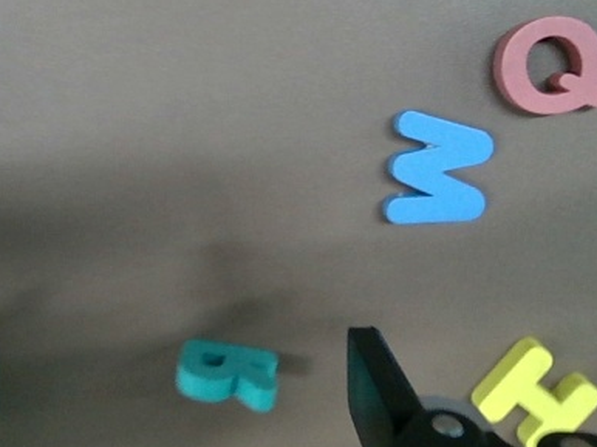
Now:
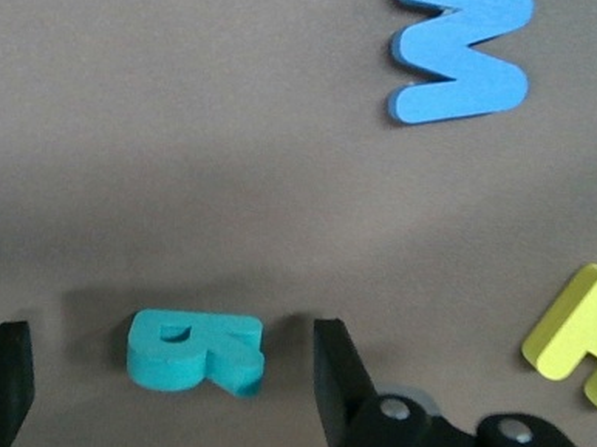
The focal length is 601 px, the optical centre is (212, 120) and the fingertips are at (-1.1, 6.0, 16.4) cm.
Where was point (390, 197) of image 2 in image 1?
[379, 274]
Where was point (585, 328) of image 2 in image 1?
[517, 385]
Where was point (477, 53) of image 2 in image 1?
[449, 178]
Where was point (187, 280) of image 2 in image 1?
[224, 320]
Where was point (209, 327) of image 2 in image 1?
[238, 356]
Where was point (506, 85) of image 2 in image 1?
[469, 203]
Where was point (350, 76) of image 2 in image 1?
[355, 183]
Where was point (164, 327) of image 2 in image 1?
[205, 353]
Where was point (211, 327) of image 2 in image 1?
[239, 357]
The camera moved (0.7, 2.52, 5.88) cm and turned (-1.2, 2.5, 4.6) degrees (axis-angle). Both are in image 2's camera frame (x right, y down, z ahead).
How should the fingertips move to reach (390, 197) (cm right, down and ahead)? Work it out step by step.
In image 1: (379, 274)
Lens distortion: small
Without the rotation = (379, 274) rotated by (1.2, -2.5, -4.6) degrees = (361, 246)
Parallax in y = 246 - 197 = 49 px
Pixels from centre = 246 - 120 = 126 px
Depth = (focal length * move down - pixels from centre * move ahead) / parallax = (601 * 2.52 - 126 * 5.88) / 49 = (1514.52 - 740.88) / 49 = 773.64 / 49 = 15.8 cm
Right of the camera = (x - centre x) * depth / focal length = (390 - 212) * 15.8 / 601 = 4.7 cm
Down from the camera = (y - centre y) * depth / focal length = (197 - 120) * 15.8 / 601 = 2.0 cm
From the fingertips = (right, down, depth) - fingertips = (4.7, 2.0, 15.8) - (-1.1, 6.0, 16.4) = (5.8, -4.0, -0.6) cm
If I closed now, would that point be between the fingertips? no
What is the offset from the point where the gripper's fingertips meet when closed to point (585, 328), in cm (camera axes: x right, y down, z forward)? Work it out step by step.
In image 1: (517, 385)
Lens distortion: small
Without the rotation = (517, 385) rotated by (1.2, -2.5, -4.6) degrees = (501, 341)
Parallax in x = 501 - 585 = -84 px
Pixels from centre = 501 - 212 = 289 px
Depth = (focal length * move right - pixels from centre * move ahead) / parallax = (601 * 0.7 - 289 * 5.88) / (-84) = (420.7 - 1699.32) / (-84) = -1278.62 / (-84) = 15.2 cm
Right of the camera ≈ 9.6 cm
Down from the camera ≈ 5.4 cm
From the fingertips = (right, down, depth) - fingertips = (9.6, 5.4, 15.2) - (-1.1, 6.0, 16.4) = (10.7, -0.6, -1.2) cm
If I closed now, would that point be between the fingertips? no
